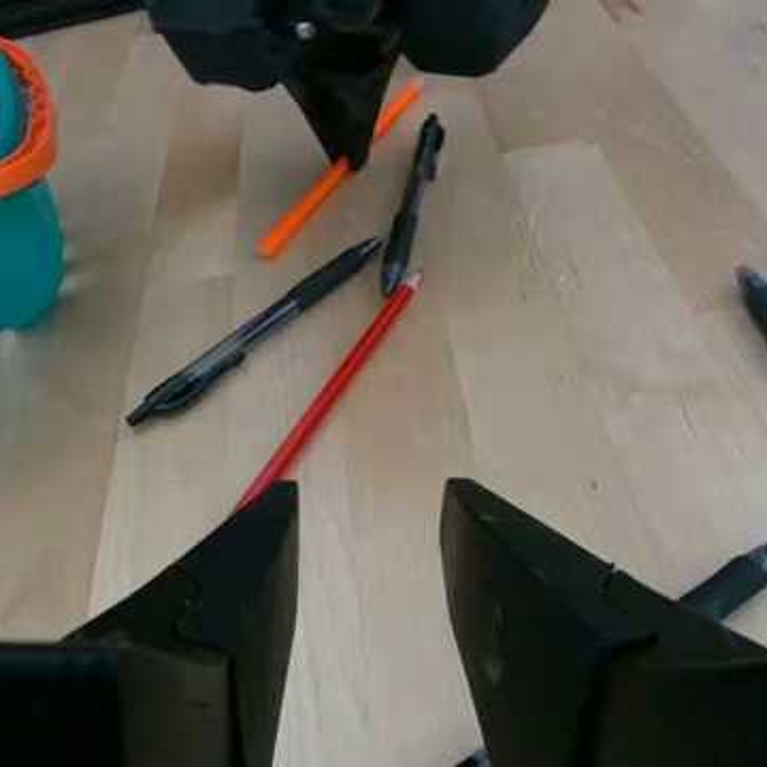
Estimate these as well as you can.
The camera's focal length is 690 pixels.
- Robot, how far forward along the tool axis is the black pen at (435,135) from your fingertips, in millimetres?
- 297 mm
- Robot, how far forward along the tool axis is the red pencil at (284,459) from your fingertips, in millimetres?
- 140 mm
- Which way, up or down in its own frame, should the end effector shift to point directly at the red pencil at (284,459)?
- down
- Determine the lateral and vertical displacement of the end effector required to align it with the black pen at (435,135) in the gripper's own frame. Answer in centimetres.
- right 5.6 cm and up 5.8 cm
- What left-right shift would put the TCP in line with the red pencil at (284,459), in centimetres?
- left 2.1 cm
